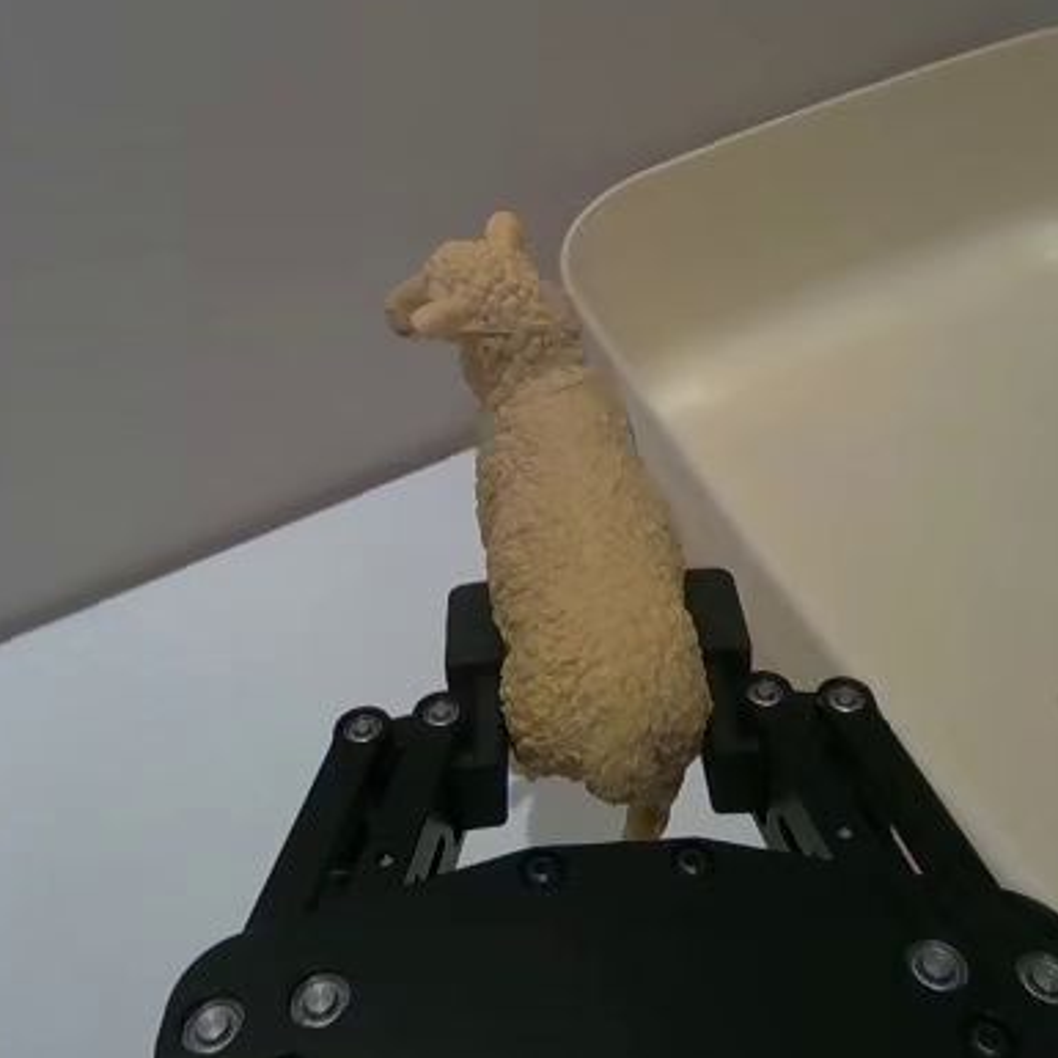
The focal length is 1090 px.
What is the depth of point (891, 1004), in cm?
10.2
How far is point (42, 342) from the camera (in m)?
0.297
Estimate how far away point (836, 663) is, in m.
0.209
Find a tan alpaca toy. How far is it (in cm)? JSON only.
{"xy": [559, 526], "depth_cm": 15.9}
